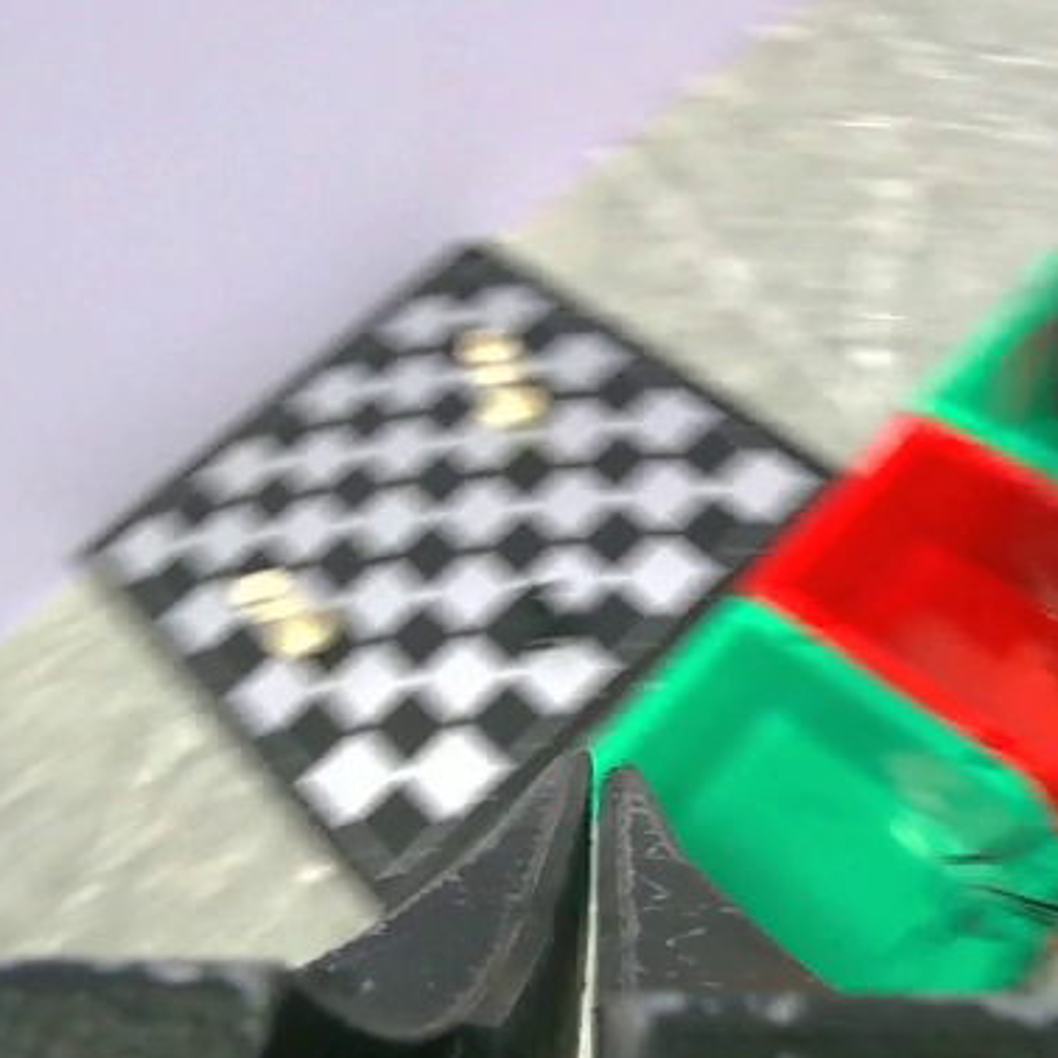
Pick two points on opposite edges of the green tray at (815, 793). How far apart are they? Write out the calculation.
Actual size ≈ 18.6 cm
Opposite edges: (657, 671), (1031, 962)
Size in pixels = √((1031 - 657)² + (962 - 671)²) = 474 px
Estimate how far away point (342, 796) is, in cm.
52.8
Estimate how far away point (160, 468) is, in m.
0.661
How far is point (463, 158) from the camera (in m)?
0.684
